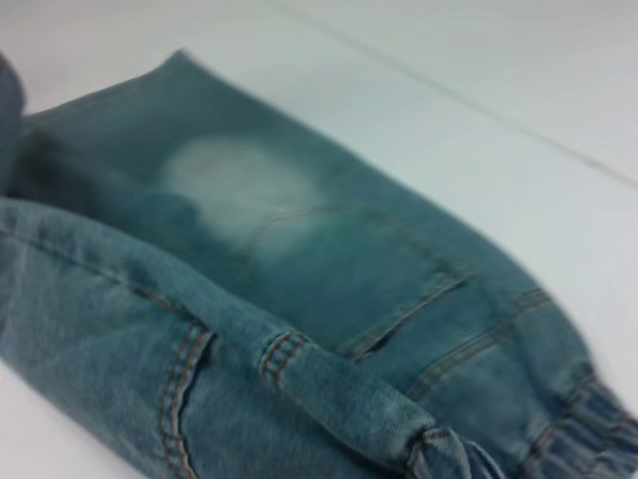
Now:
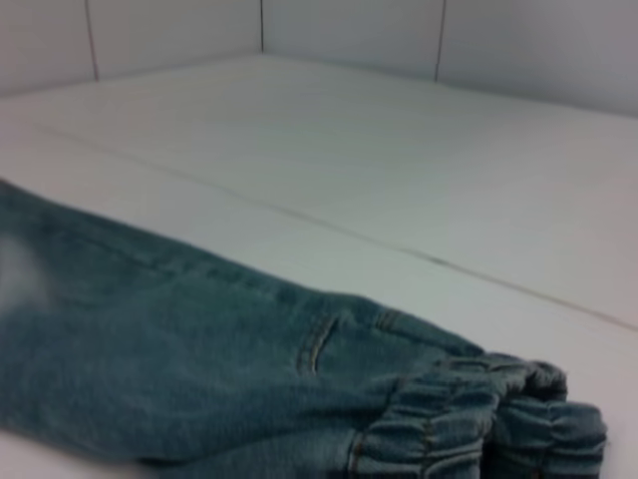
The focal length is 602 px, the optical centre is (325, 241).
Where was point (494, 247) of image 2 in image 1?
out of view
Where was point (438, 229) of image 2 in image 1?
[584, 122]
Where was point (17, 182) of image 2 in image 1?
[187, 53]
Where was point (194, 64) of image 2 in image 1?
out of view
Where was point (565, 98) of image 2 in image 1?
out of view
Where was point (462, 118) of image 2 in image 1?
out of view
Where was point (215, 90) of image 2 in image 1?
out of view
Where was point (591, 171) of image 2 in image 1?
out of view
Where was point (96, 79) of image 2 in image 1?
out of view
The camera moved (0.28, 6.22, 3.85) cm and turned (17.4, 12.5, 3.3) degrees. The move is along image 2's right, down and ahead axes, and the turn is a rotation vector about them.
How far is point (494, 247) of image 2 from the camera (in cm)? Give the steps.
In image 1: out of view, so can't triangulate
Depth by eye ~ 46.4 cm
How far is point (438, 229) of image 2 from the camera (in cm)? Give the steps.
In image 1: (584, 122)
Lens distortion: small
Without the rotation = (584, 122) rotated by (-17.4, -12.5, -3.3) degrees = (435, 299)
Shift in y = 299 - 229 = 70 px
Pixels from centre = 299 - 241 = 58 px
Depth = (focal length * move down - pixels from centre * move ahead) / shift = (602 * 6.22 - 58 * 3.85) / 70 = (3744.44 - 223.3) / 70 = 3521.14 / 70 = 50.3 cm
